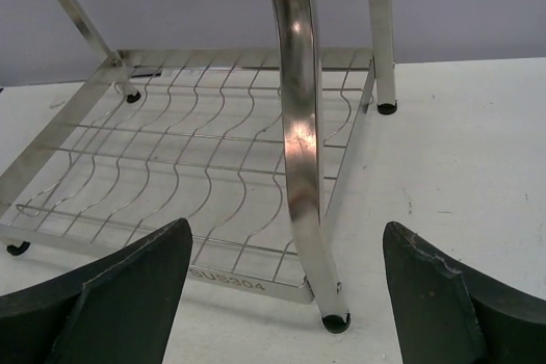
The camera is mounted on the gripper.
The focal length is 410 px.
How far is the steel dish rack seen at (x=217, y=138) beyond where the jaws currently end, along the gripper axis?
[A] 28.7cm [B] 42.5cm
A
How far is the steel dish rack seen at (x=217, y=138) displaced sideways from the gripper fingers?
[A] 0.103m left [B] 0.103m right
A
